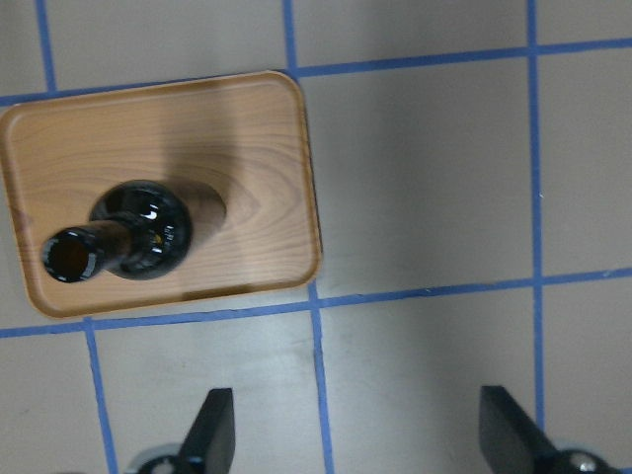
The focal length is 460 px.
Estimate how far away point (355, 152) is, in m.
0.471
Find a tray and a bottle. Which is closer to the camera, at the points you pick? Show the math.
Tray: pixel (231, 132), depth ≈ 46.3 cm
Bottle: pixel (136, 236), depth ≈ 28.3 cm
Depths: 28.3 < 46.3
Closer: bottle
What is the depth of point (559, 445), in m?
0.522
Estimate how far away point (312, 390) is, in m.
0.506
